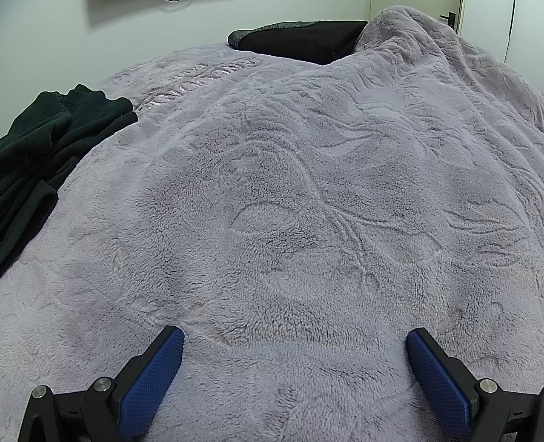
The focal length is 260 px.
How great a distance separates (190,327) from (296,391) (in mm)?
43

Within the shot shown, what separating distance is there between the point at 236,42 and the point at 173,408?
0.530 m

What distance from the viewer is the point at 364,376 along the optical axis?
67 millimetres

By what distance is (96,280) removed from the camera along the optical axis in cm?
9.0

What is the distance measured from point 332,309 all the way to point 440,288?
0.143ft

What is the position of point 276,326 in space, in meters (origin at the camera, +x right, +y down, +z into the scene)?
(0.001, 0.035, 0.081)

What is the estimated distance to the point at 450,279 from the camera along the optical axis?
0.081 meters

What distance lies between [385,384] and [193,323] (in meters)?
0.069

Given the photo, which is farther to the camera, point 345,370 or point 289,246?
point 289,246

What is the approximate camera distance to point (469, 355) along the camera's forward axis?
63mm

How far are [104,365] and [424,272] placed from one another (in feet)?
0.417

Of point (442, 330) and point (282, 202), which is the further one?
point (282, 202)

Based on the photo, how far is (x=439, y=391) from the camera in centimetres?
5.2

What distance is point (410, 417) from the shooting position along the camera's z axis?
0.180 ft

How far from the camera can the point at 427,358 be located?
6.1 centimetres

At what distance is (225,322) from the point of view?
0.083 m

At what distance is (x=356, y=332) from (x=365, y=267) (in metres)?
0.024

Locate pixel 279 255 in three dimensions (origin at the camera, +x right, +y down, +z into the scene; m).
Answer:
(0.003, 0.013, 0.096)

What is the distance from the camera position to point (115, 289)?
3.52 inches

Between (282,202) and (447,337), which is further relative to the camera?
(282,202)

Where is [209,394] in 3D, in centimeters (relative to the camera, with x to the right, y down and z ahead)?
(-2.1, 5.4, 6.7)
